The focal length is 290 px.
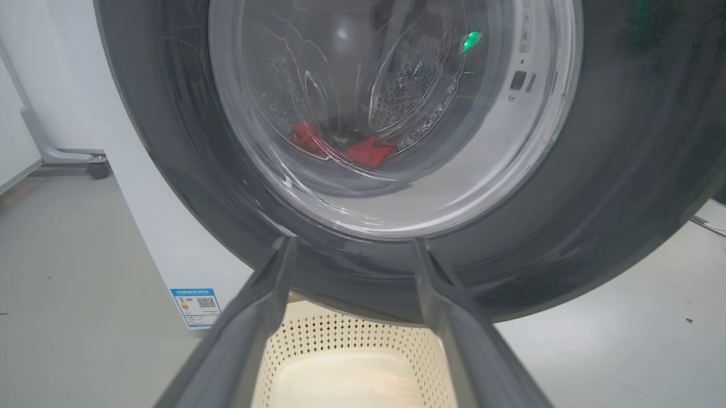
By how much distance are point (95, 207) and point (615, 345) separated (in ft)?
3.893

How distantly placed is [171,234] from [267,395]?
259mm

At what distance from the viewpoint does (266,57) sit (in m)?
0.285

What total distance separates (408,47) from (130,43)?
249mm

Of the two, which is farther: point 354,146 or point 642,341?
point 642,341

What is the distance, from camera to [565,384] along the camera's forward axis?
467 mm

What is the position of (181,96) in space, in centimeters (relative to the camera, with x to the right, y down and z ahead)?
(-15.8, -9.4, 24.7)

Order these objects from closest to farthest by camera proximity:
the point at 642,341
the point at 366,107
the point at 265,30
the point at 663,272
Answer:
the point at 265,30 < the point at 366,107 < the point at 642,341 < the point at 663,272

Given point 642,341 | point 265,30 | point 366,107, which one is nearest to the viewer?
point 265,30

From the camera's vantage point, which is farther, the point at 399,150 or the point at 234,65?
the point at 399,150

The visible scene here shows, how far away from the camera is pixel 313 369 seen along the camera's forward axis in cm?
44.7

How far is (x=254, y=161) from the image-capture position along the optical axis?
32.1 centimetres

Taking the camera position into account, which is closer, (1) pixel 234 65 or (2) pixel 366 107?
(1) pixel 234 65

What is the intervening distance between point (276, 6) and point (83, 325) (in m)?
0.591

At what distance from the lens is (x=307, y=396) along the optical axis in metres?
0.417

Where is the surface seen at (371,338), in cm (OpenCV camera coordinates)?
(1.4, 20.9, 46.0)

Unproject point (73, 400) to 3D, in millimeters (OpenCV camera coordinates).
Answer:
(-402, 274, 378)

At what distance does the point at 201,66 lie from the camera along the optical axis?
0.829 ft

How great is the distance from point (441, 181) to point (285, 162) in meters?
0.192

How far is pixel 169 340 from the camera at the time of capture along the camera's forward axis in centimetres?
46.8

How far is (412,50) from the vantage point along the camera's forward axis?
30.9cm

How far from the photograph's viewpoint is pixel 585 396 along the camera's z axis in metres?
0.450

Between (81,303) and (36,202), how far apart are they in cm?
43.0
